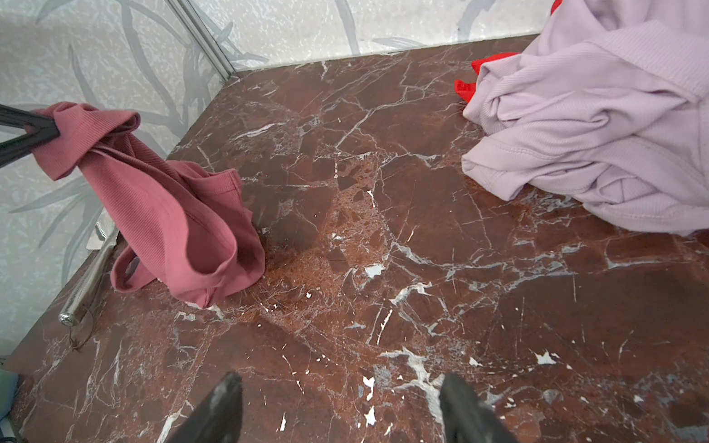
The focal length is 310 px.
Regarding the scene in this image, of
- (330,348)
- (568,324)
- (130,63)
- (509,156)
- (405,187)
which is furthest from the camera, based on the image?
(130,63)

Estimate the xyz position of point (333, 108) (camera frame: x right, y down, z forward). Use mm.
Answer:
(-38, -180, 510)

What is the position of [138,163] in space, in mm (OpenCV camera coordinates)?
(-198, -50, 267)

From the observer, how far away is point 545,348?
246 millimetres

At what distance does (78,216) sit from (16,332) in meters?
0.22

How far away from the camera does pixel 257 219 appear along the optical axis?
435mm

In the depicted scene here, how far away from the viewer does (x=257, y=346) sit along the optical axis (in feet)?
1.08

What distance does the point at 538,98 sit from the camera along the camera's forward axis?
0.26m

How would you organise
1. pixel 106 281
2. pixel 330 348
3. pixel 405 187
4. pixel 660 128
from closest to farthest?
pixel 660 128 → pixel 330 348 → pixel 405 187 → pixel 106 281

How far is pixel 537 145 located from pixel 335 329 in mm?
240

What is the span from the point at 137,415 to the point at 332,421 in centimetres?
24.0

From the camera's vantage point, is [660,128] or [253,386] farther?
[253,386]

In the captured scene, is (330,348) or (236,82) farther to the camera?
(236,82)

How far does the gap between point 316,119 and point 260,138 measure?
0.371 ft

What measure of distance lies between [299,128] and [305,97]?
82 millimetres

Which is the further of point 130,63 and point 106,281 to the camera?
point 130,63

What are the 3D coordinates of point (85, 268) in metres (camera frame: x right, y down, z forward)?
(-0.488, 0.079, 0.529)

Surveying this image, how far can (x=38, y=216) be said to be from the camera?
537 millimetres

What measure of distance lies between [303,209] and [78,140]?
0.24m

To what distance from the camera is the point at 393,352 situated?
28.1cm

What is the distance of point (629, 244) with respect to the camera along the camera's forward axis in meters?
0.26

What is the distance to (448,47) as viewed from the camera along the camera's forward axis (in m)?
0.48

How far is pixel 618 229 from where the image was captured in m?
0.27
